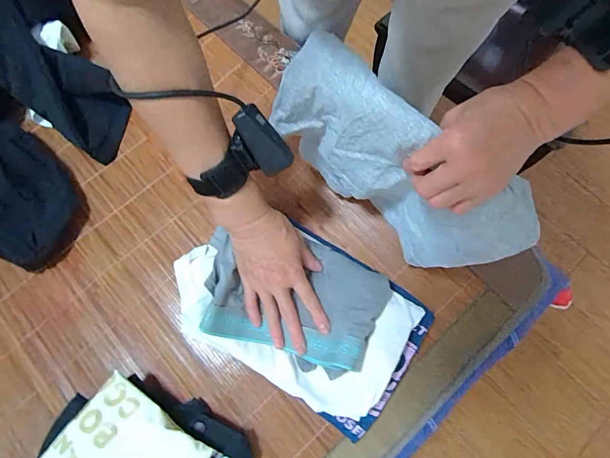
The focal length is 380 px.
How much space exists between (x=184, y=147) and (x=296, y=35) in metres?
0.450

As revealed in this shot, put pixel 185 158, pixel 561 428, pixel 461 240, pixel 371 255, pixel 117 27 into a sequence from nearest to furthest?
pixel 117 27, pixel 185 158, pixel 461 240, pixel 371 255, pixel 561 428

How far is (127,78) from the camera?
310 millimetres

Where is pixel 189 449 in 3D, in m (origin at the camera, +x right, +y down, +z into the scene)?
(-0.126, 0.240, 0.409)

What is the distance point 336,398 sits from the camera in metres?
0.436

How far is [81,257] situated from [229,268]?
0.796ft

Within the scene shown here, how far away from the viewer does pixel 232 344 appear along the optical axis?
46.4cm

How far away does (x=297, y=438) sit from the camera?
0.467 meters

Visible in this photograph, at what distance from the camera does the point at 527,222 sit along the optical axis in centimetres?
36.2

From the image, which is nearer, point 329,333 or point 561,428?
point 329,333

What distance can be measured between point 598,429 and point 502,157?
100.5 cm

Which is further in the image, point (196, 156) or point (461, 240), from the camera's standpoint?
point (461, 240)

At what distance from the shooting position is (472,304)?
19.96 inches

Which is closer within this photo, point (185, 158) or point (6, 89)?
point (185, 158)

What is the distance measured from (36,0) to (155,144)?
284mm

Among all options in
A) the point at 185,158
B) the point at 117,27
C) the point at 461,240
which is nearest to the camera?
the point at 117,27

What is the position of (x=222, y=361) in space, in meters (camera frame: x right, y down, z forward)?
(-0.108, 0.174, 0.495)

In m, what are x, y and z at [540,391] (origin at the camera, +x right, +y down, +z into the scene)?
(0.599, 0.413, 0.959)

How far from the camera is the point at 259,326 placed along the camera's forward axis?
475 mm

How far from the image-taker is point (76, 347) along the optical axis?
50.3cm

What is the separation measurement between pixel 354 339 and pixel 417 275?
14.8 cm

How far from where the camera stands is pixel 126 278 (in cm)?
52.7

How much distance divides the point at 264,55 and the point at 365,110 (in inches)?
14.27
